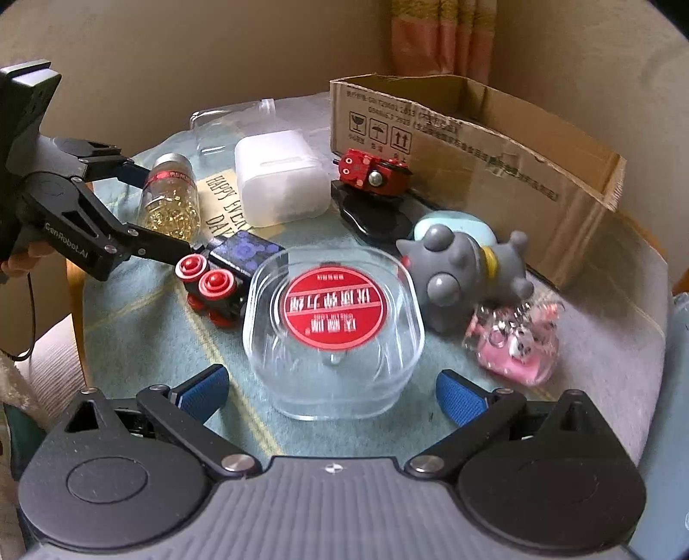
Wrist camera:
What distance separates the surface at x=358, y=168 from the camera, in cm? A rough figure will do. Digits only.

22

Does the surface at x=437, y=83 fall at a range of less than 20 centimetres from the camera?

No.

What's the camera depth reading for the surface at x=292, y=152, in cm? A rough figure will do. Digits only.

22

